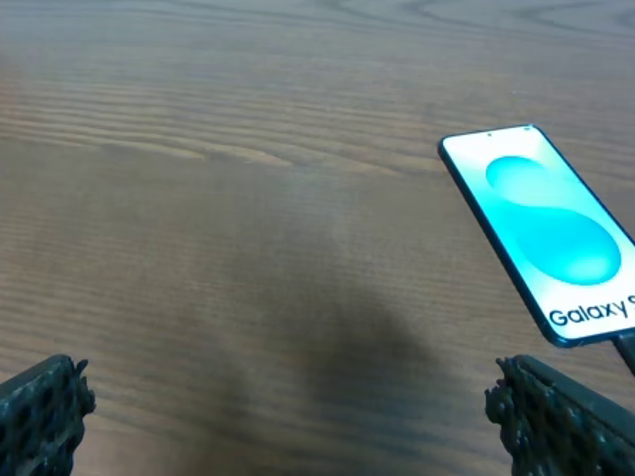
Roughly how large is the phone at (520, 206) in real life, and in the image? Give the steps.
True size ≈ 15.7 cm
Endpoints: (460, 134), (627, 333)
Size in the image = √((627 − 460)² + (333 − 134)²) = 260 px
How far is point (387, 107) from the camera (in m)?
0.357
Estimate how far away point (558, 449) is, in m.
0.074
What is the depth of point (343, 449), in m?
0.197
